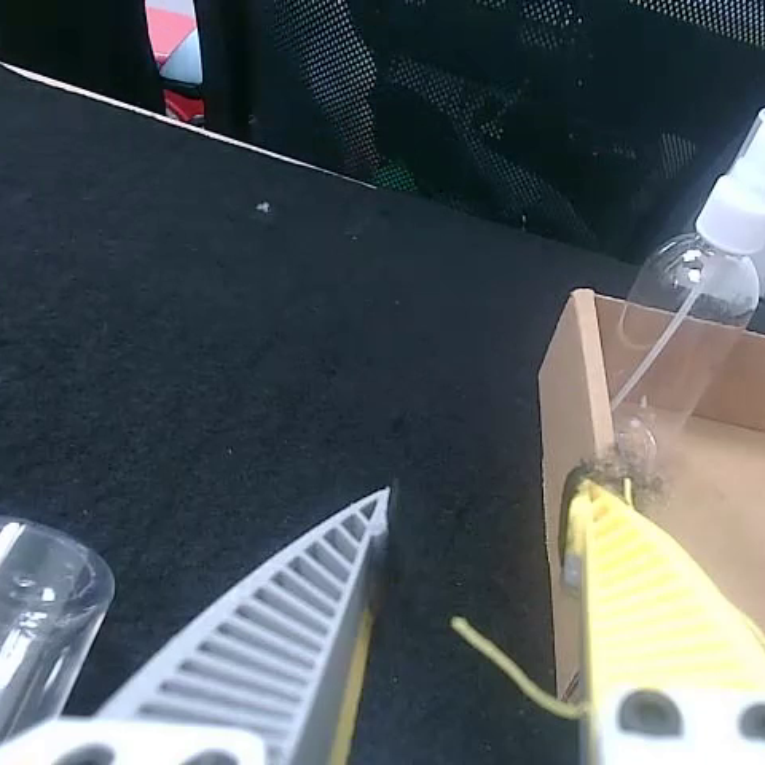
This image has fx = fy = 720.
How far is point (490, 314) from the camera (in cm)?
37.2
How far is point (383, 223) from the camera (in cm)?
40.8
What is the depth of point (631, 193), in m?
0.61
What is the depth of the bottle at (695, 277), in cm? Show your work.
Physical size ≈ 4.0 cm
Endpoints: (654, 253), (751, 311)
Apparent size = √((751 - 654)² + (311 - 253)²) = 113 px
Depth = focal length · physical size / apparent size = 720 · 4.0 / 113 = 25.5 cm
